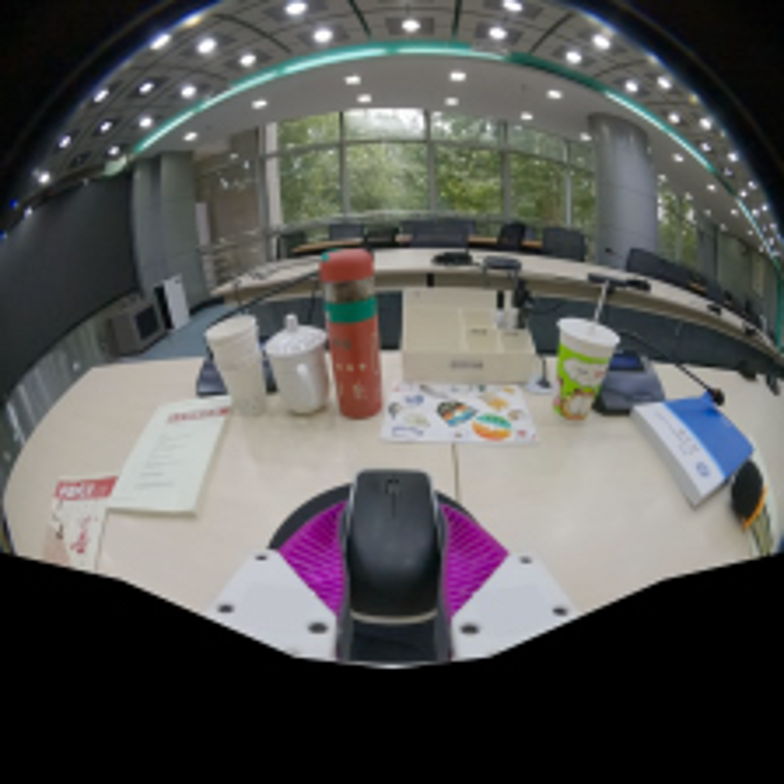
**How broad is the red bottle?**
About 0.056 meters

